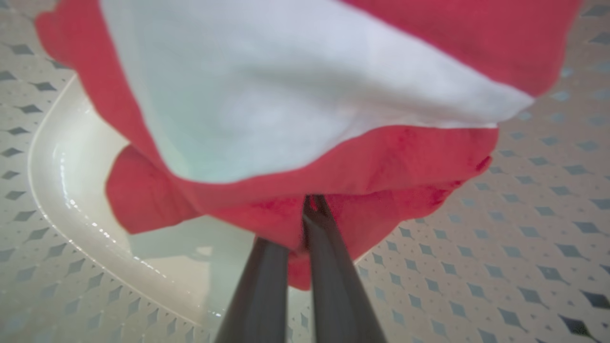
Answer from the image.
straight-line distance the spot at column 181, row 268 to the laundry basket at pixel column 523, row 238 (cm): 19
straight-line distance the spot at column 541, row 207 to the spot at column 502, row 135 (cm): 5
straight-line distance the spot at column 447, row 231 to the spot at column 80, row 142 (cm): 21
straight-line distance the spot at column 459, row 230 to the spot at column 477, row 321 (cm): 4
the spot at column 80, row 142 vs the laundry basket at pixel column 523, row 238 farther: spot at column 80, row 142
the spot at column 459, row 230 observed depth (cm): 12
